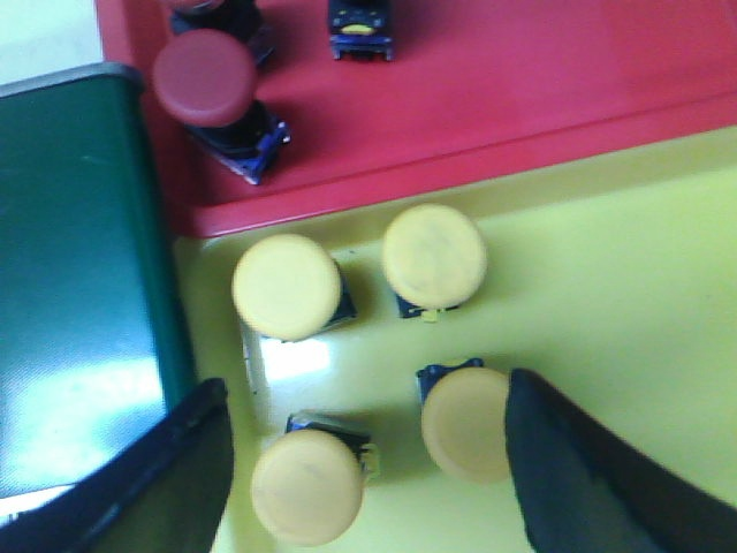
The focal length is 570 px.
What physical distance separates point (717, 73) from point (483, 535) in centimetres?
25.6

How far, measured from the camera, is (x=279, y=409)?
0.271 metres

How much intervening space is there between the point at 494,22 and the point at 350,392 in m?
0.204

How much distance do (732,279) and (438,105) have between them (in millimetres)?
166

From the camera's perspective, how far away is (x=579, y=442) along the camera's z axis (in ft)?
0.277

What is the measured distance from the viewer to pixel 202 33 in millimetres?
217

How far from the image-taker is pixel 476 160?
0.257 metres

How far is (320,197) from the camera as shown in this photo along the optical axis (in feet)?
0.838

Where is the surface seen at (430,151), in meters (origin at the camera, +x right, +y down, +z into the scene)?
(0.033, -0.057, 0.287)

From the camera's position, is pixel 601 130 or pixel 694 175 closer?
pixel 601 130

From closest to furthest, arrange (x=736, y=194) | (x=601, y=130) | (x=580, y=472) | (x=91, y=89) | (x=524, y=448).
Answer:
1. (x=580, y=472)
2. (x=524, y=448)
3. (x=91, y=89)
4. (x=601, y=130)
5. (x=736, y=194)

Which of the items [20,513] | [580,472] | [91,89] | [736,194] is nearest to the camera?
[580,472]

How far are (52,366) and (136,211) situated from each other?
6.4 cm

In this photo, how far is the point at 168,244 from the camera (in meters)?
0.224

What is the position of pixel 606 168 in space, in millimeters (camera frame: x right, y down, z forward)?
(112, -44, 265)

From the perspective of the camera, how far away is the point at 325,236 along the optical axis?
0.896ft

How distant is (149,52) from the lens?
0.921 feet

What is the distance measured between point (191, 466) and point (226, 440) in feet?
0.055

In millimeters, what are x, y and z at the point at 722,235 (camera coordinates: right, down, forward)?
(174, -13, 279)

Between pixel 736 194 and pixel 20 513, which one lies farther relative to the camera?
pixel 736 194

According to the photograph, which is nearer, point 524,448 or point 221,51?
point 524,448

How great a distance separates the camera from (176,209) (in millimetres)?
250

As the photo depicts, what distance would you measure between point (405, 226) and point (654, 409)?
0.158 m
